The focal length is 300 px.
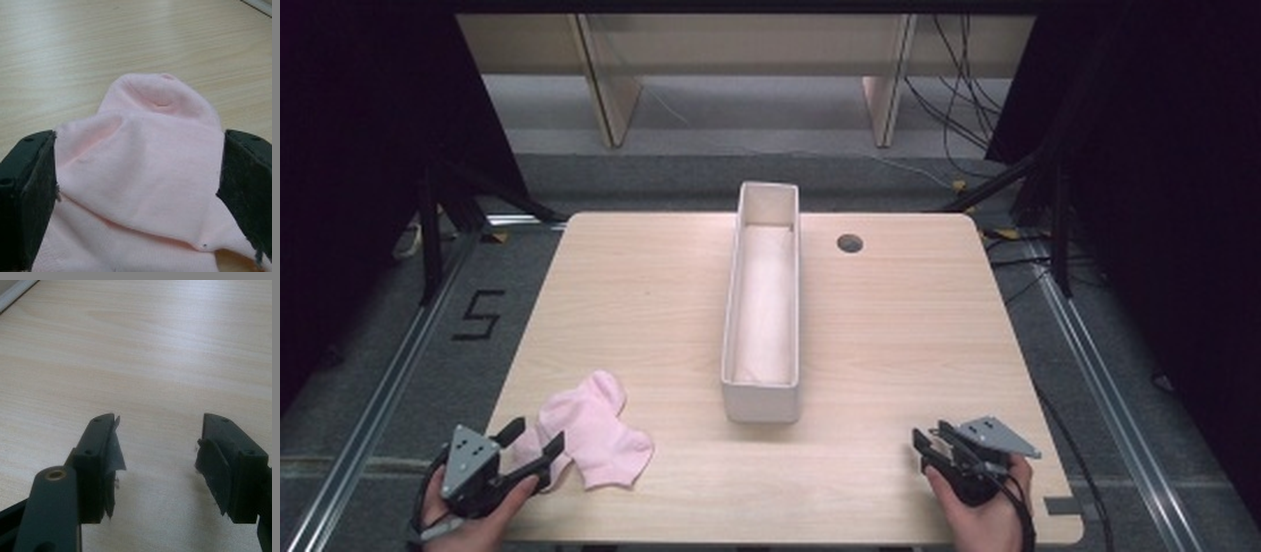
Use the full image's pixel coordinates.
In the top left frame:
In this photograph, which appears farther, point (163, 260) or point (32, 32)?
point (32, 32)

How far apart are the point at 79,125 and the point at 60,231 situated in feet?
0.226

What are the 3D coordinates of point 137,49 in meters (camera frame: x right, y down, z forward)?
(0.001, -0.080, 0.275)

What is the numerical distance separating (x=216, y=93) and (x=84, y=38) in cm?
14.2

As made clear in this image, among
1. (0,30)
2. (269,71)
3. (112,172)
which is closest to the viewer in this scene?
(112,172)

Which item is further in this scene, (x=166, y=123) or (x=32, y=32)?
(x=32, y=32)

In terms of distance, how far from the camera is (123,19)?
321 mm

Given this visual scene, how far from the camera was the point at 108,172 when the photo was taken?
163mm

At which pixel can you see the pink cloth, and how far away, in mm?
[155,172], 166 mm

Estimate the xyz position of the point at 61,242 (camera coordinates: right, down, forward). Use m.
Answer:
(-0.033, 0.047, 0.132)

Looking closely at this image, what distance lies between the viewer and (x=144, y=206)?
5.86 inches

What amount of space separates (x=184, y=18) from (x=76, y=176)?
241mm

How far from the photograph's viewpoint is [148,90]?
216mm

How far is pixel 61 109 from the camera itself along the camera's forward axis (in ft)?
0.679

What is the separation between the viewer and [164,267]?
0.422 ft

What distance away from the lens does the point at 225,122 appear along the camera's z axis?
201mm

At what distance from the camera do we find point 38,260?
126mm

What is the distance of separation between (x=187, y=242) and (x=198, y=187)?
3.2 cm
